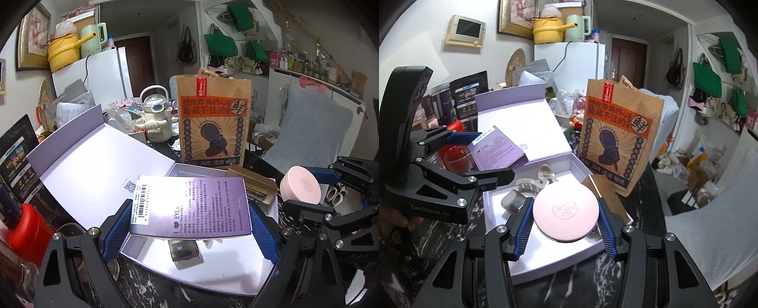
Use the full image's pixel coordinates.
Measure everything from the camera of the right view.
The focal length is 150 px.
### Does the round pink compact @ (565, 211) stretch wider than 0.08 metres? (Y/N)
N

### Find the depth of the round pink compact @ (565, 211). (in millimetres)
101 millimetres

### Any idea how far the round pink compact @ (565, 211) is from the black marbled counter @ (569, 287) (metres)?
0.172 metres

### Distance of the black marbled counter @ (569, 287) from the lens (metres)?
0.165 metres

